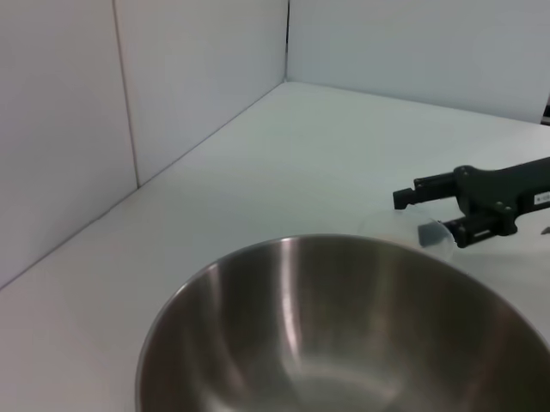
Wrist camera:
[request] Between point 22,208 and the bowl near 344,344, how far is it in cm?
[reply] 28.6 cm
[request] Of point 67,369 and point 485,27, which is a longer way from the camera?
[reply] point 485,27
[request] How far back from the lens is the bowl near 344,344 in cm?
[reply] 38.5 cm
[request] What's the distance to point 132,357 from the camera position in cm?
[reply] 39.0 cm
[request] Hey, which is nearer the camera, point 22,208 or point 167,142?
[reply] point 22,208
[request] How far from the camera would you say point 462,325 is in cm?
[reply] 34.7 cm
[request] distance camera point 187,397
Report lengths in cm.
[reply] 31.4 cm
